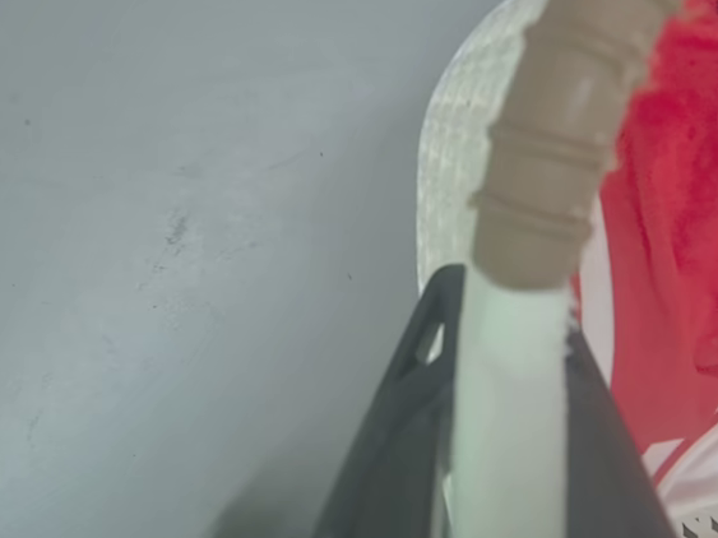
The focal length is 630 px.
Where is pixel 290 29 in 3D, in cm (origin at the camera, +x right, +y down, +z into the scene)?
(-4.7, -16.6, 44.8)

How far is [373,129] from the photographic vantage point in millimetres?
459

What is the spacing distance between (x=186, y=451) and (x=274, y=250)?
0.161m

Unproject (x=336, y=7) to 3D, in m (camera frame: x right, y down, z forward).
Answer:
(-0.016, -0.183, 0.444)

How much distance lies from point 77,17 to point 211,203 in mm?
145

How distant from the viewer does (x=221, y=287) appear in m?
0.479

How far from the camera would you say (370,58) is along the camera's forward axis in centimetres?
44.8

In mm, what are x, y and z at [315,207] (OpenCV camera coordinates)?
(-30, -45, 472)

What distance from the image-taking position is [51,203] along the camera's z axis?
466 millimetres

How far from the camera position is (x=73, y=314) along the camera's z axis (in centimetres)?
47.9

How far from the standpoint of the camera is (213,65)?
0.452 metres

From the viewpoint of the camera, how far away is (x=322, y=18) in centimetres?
44.6

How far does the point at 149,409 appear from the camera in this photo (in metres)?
0.491

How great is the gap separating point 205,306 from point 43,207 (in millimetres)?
121

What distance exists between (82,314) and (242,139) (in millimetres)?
161

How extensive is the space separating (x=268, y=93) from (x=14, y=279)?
20.8 cm

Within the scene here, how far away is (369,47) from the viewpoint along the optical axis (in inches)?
17.60

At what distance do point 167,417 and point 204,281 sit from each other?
0.338 feet
